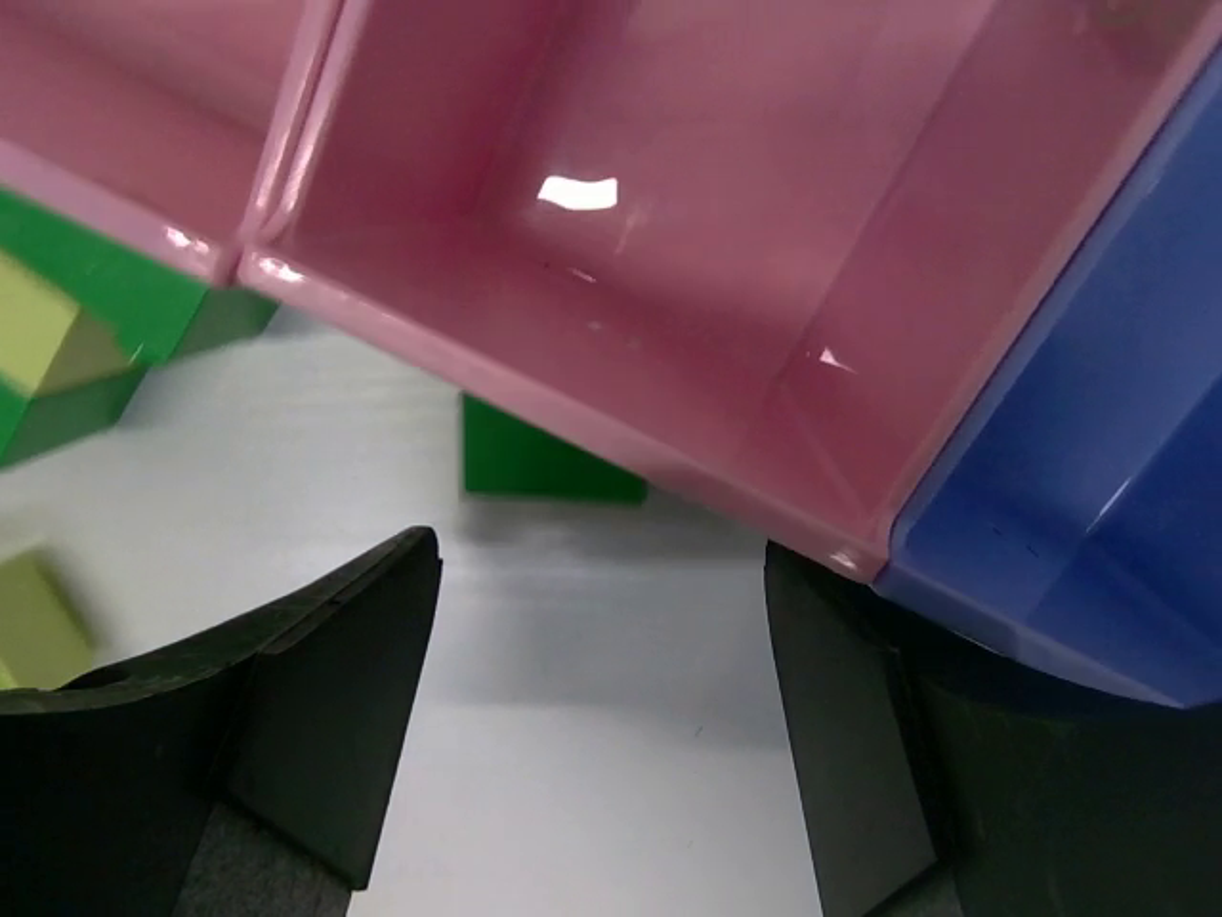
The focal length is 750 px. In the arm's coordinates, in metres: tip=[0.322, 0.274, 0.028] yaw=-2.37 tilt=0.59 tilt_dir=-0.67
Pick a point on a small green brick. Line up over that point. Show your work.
Small green brick: at (510, 459)
Spot straight below the gripper: (606, 523)
Gap right in the image: about -0.014 m
Gap up in the image: about 0.021 m
Image right, in the arm's axes = (cos(yaw), sin(yaw)) = (cos(-2.37), sin(-2.37)) = (-0.717, -0.697)
Image up, in the arm's axes = (-sin(yaw), cos(yaw)) = (0.697, -0.717)
Move = gap right * image right + gap up * image up = -0.014 * (-0.717, -0.697) + 0.021 * (0.697, -0.717) = (0.025, -0.005) m
Target = tip + move = (0.322, 0.274) + (0.025, -0.005) = (0.347, 0.269) m
Distance to move = sqrt(0.025^2 + (-0.005)^2) = 0.025 m
Lined up before the move (within 0.02 m)? 0.025 >= 0.02, so no
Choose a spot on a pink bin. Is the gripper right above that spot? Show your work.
Pink bin: at (736, 239)
Spot straight below the gripper: (606, 523)
Gap right in the image: about 0.025 m
Gap up in the image: about 0.059 m
Image right, in the arm's axes = (cos(yaw), sin(yaw)) = (cos(-2.37), sin(-2.37)) = (-0.717, -0.697)
Image up, in the arm's axes = (-sin(yaw), cos(yaw)) = (0.697, -0.717)
Move = gap right * image right + gap up * image up = 0.025 * (-0.717, -0.697) + 0.059 * (0.697, -0.717) = (0.023, -0.060) m
Target = tip + move = (0.322, 0.274) + (0.023, -0.060) = (0.345, 0.214) m
Distance to move = sqrt(0.023^2 + (-0.060)^2) = 0.064 m
Lined up (within 0.02 m)? 0.064 >= 0.02, so no
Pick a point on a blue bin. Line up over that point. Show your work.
Blue bin: at (1058, 535)
Spot straight below the gripper: (606, 523)
Gap right in the image: about 0.092 m
Gap up in the image: about 0.003 m
Image right, in the arm's axes = (cos(yaw), sin(yaw)) = (cos(-2.37), sin(-2.37)) = (-0.717, -0.697)
Image up, in the arm's axes = (-sin(yaw), cos(yaw)) = (0.697, -0.717)
Move = gap right * image right + gap up * image up = 0.092 * (-0.717, -0.697) + 0.003 * (0.697, -0.717) = (-0.064, -0.066) m
Target = tip + move = (0.322, 0.274) + (-0.064, -0.066) = (0.258, 0.208) m
Distance to move = sqrt((-0.064)^2 + (-0.066)^2) = 0.092 m
Lined up before the move (within 0.02 m)? 0.092 >= 0.02, so no
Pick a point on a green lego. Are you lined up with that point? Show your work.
Green lego: at (163, 314)
Spot straight below the gripper: (606, 523)
Gap right in the image: about -0.069 m
Gap up in the image: about 0.048 m
Image right, in the arm's axes = (cos(yaw), sin(yaw)) = (cos(-2.37), sin(-2.37)) = (-0.717, -0.697)
Image up, in the arm's axes = (-sin(yaw), cos(yaw)) = (0.697, -0.717)
Move = gap right * image right + gap up * image up = -0.069 * (-0.717, -0.697) + 0.048 * (0.697, -0.717) = (0.083, 0.014) m
Target = tip + move = (0.322, 0.274) + (0.083, 0.014) = (0.405, 0.288) m
Distance to move = sqrt(0.083^2 + 0.014^2) = 0.084 m
Lined up (within 0.02 m)? 0.084 >= 0.02, so no
